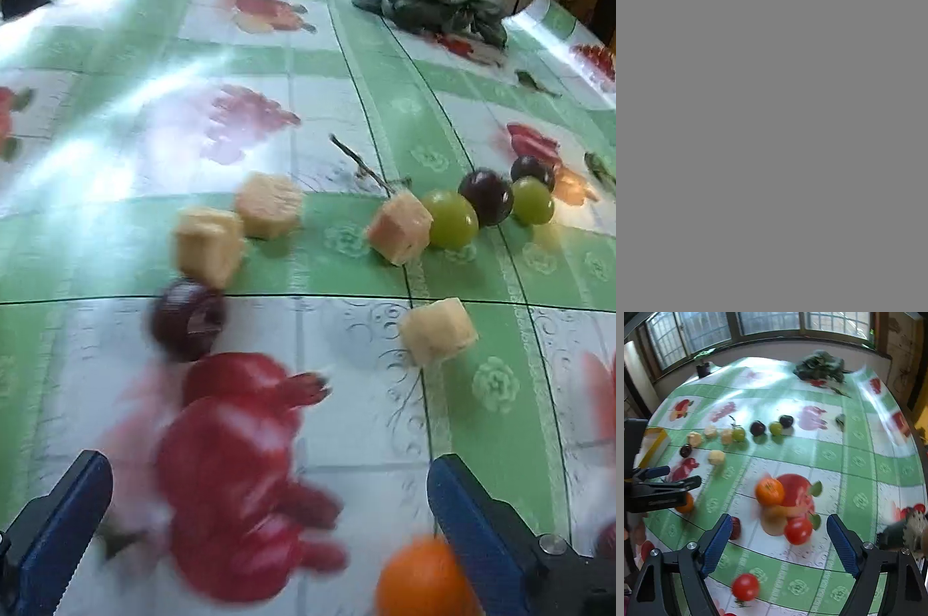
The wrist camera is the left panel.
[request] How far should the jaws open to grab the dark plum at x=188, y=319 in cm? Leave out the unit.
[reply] 2.6
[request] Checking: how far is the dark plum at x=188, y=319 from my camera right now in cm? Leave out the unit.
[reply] 13.4
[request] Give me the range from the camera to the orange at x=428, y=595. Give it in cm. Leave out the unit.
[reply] 9.3
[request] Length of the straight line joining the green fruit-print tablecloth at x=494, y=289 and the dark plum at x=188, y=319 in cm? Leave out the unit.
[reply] 13.8
